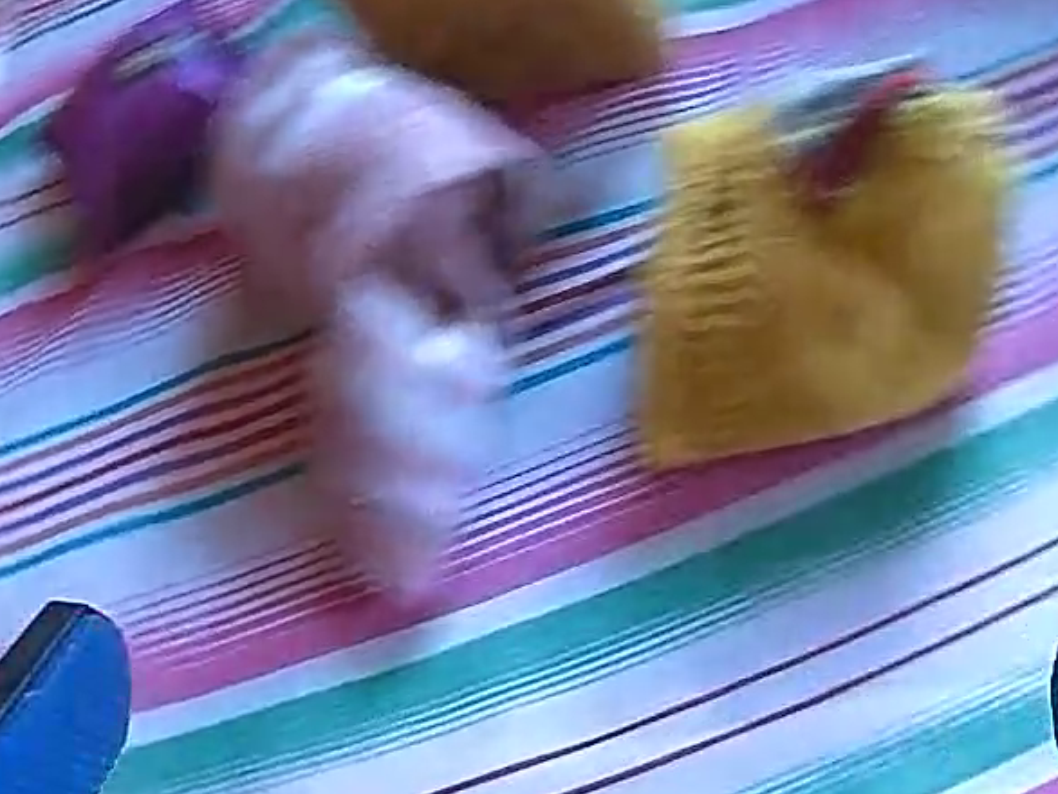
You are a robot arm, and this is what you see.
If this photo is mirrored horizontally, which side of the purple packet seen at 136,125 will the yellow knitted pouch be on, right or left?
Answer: Left.
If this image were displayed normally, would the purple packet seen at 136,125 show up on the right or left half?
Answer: Left.
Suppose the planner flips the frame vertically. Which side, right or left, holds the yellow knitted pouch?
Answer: Right.
